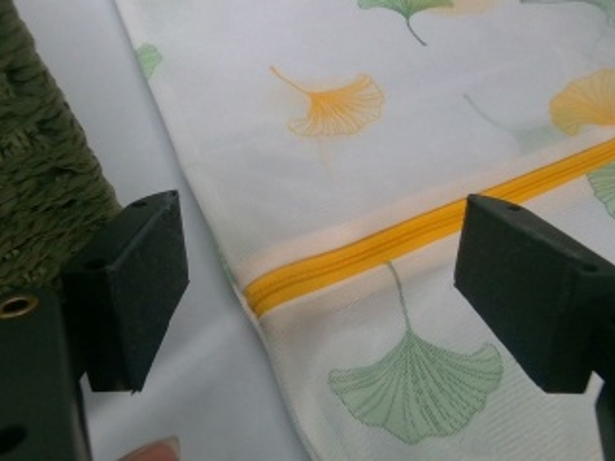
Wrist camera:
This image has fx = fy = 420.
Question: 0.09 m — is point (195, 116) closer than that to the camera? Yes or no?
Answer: no

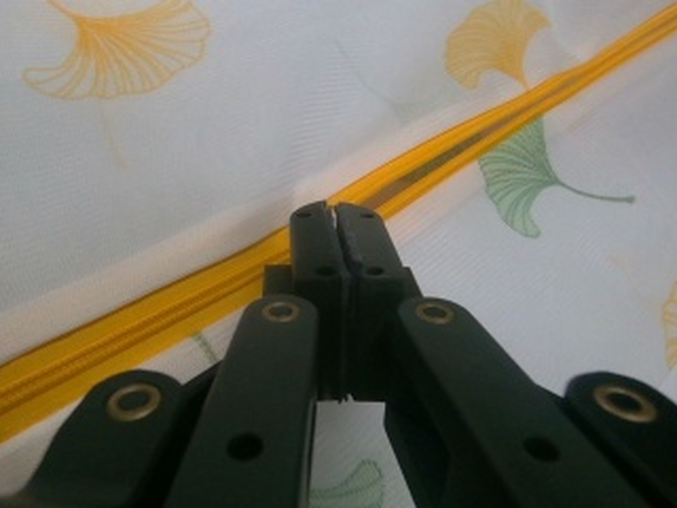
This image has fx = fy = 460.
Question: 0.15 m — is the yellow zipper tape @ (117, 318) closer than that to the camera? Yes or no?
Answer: yes

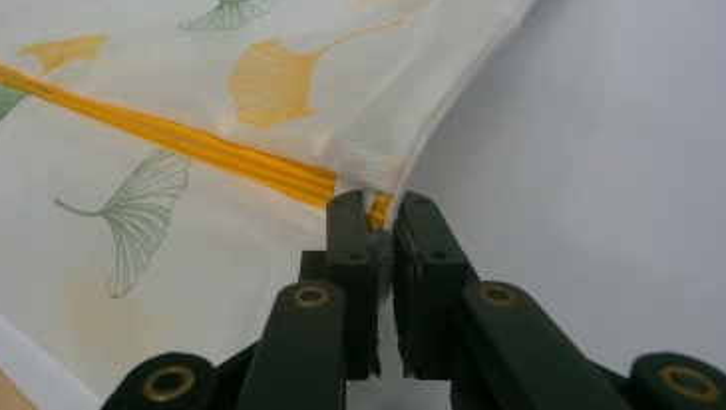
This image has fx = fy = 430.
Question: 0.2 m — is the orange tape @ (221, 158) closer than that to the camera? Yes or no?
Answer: yes

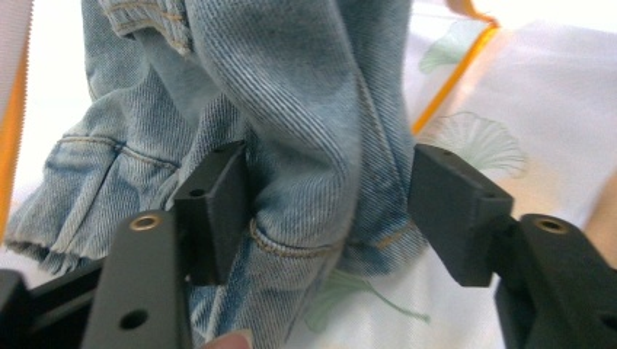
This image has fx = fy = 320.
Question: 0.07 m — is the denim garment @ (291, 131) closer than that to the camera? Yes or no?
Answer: no

